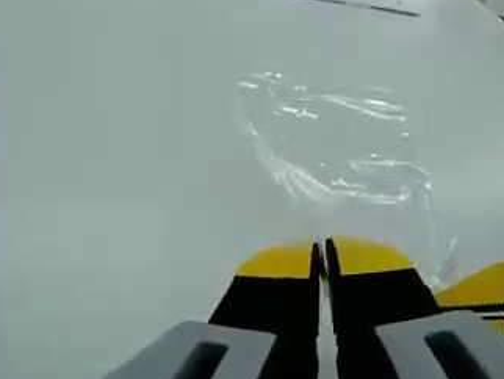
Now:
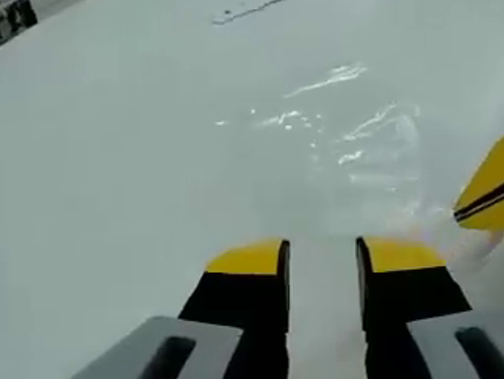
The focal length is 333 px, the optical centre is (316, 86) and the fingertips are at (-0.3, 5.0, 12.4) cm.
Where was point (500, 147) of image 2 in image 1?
[498, 269]
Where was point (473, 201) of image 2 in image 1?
[452, 305]
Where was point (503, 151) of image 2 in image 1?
[500, 273]
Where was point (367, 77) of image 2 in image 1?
[397, 123]
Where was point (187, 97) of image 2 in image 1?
[209, 44]
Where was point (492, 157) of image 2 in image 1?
[486, 273]
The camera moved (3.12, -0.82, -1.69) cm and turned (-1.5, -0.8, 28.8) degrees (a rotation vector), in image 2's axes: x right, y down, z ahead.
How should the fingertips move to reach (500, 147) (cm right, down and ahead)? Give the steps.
Same point in image 1: (498, 269)
Lens distortion: too large to triangulate
Depth: about 13.8 cm
Right of the camera: about 8.7 cm
Down from the camera: about 2.9 cm
From the fingertips = (right, down, depth) - fingertips = (8.7, 2.9, 13.8) - (-0.3, 5.0, 12.4) = (9.0, -2.1, 1.4) cm
Between the fingers? no
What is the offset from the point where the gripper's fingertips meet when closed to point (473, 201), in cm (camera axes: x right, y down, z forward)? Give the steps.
Same point in image 1: (452, 305)
Lens distortion: too large to triangulate
Depth: about 14.2 cm
Right of the camera: about 7.6 cm
Down from the camera: about 5.6 cm
From the fingertips = (right, down, depth) - fingertips = (7.6, 5.6, 14.2) - (-0.3, 5.0, 12.4) = (7.9, 0.6, 1.8) cm
Between the fingers? no
